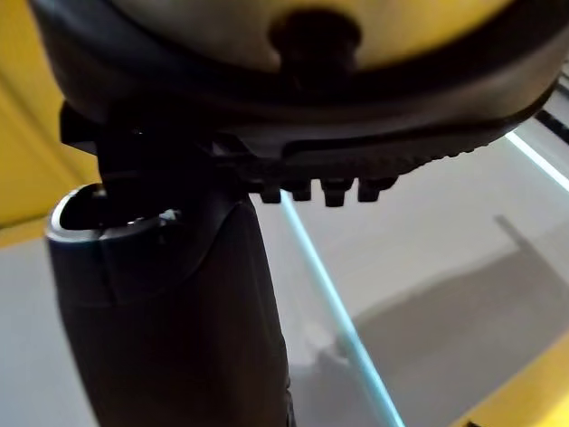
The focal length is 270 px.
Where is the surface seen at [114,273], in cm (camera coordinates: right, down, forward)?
(-2.6, 0.9, 4.2)

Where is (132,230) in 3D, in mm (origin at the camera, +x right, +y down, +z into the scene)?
(-23, 3, 43)

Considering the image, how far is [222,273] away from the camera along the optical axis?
0.050 metres

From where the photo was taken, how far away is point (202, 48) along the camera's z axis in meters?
0.045

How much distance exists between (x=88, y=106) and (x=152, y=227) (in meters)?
0.027

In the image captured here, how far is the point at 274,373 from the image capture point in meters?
0.065

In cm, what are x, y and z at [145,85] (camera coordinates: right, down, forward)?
(-2.3, -2.1, 4.6)

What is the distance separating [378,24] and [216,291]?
0.168ft

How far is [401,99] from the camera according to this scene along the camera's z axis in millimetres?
47

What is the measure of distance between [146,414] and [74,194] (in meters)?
0.041

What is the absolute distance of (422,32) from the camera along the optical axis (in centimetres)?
4.3

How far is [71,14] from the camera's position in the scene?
48 millimetres

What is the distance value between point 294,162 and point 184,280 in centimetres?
3.3

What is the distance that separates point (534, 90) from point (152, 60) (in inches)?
2.70

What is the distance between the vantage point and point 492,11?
0.143 feet

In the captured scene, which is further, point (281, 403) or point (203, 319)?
point (281, 403)

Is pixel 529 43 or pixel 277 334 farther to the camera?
pixel 277 334

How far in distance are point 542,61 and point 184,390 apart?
88 millimetres

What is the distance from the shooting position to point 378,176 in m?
0.068

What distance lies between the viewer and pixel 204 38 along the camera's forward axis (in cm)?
4.3

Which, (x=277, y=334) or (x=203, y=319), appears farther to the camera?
(x=277, y=334)
